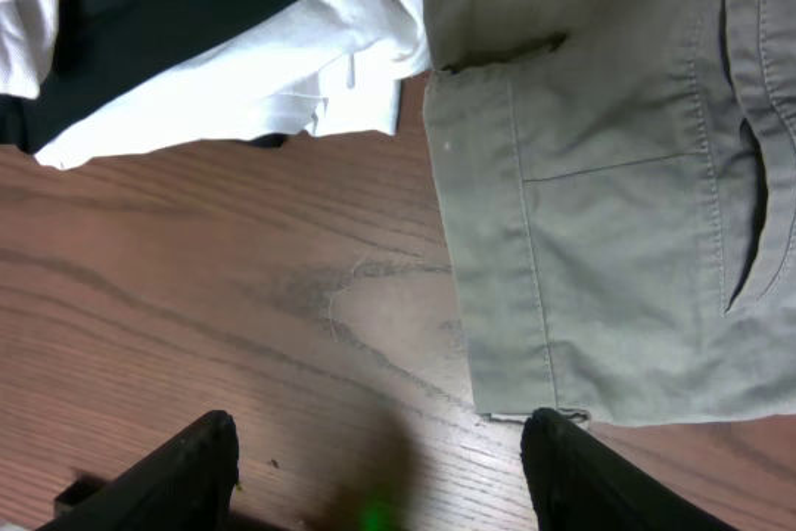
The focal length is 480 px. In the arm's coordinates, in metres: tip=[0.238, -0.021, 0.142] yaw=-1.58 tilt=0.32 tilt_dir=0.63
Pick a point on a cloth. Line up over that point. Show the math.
Cloth: pixel (640, 146)
Where the gripper would land: (437, 271)
Offset right in the image ≈ 0.085 m
Offset up in the image ≈ 0.063 m
Image right, in the arm's axes = (cos(yaw), sin(yaw)) = (cos(-1.58), sin(-1.58)) = (-0.009, -1.000)
Image up, in the arm's axes = (-sin(yaw), cos(yaw)) = (1.000, -0.009)
Move = offset right · image right + offset up · image up = 0.085 · (-0.009, -1.000) + 0.063 · (1.000, -0.009) = (0.062, -0.086) m
Goal = tip + move = (0.238, -0.021) + (0.062, -0.086) = (0.300, -0.107) m
Distance to move = √(0.062² + (-0.086)²) = 0.106 m
Lined up before the move (within 0.02 m)? 0.106 ≥ 0.02, so no
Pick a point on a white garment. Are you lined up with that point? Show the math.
White garment: pixel (307, 73)
Where the gripper would land: (437, 271)
Offset right in the image ≈ -0.051 m
Offset up in the image ≈ 0.089 m
Image right, in the arm's axes = (cos(yaw), sin(yaw)) = (cos(-1.58), sin(-1.58)) = (-0.009, -1.000)
Image up, in the arm's axes = (-sin(yaw), cos(yaw)) = (1.000, -0.009)
Move = offset right · image right + offset up · image up = -0.051 · (-0.009, -1.000) + 0.089 · (1.000, -0.009) = (0.089, 0.050) m
Goal = tip + move = (0.238, -0.021) + (0.089, 0.050) = (0.327, 0.029) m
Distance to move = √(0.089² + 0.050²) = 0.102 m
Lined up (within 0.02 m)? 0.102 ≥ 0.02, so no
